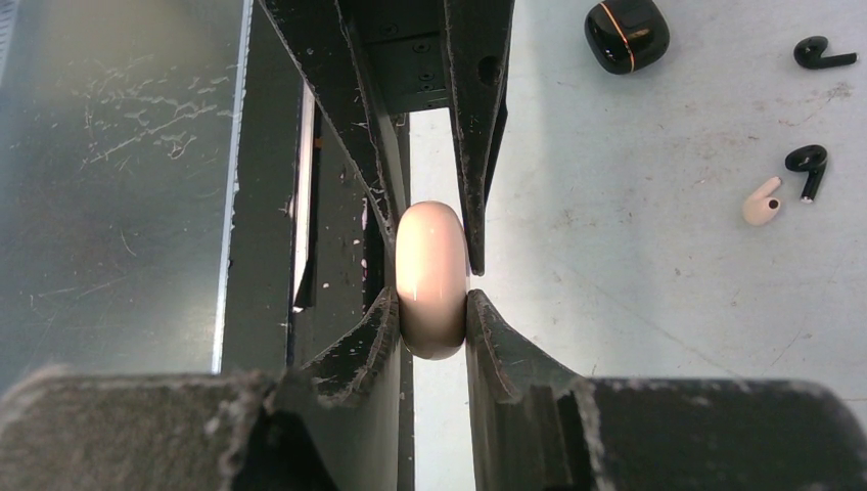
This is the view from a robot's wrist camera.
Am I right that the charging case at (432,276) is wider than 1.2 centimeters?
yes
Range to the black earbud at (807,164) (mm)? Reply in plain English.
From where the picture was taken, the black earbud at (807,164) is about 243 millimeters away.
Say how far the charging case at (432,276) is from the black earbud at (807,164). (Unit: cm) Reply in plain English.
The distance of the charging case at (432,276) from the black earbud at (807,164) is about 24.2 centimeters.
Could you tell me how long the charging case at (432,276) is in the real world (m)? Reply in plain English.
Tip to tip, the charging case at (432,276) measures about 0.051 meters.
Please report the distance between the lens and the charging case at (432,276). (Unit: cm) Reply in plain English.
The charging case at (432,276) lies at roughly 13.4 centimeters from the camera.
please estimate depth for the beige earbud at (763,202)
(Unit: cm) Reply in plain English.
From where the picture was taken, the beige earbud at (763,202) is about 24.0 centimeters away.
